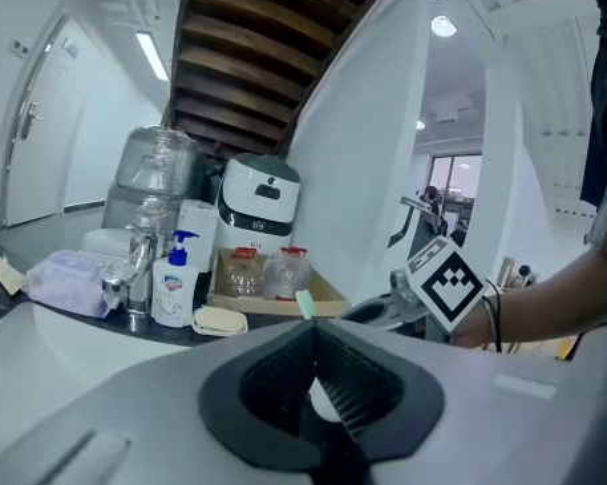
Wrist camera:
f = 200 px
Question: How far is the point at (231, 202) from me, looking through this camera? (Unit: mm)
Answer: 1234 millimetres or so.

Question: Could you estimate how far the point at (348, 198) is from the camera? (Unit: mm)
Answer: Close to 1012 millimetres.

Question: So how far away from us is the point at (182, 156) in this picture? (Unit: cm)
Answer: Around 115.7 centimetres.

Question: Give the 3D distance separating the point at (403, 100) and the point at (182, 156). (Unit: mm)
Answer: It comes to 1337 millimetres.

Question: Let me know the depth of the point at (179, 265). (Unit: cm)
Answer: Close to 31.3 centimetres.

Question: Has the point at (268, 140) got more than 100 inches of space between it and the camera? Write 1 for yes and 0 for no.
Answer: 0

